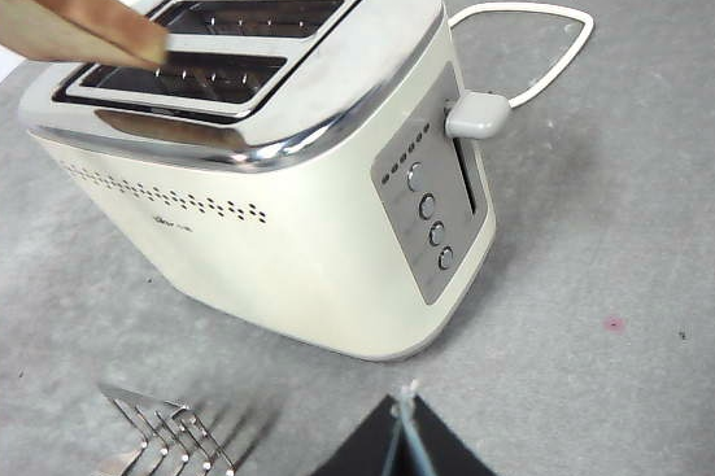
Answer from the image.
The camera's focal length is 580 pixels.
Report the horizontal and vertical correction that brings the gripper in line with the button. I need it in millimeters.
2 right; 21 up
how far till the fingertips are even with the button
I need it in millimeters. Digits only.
175
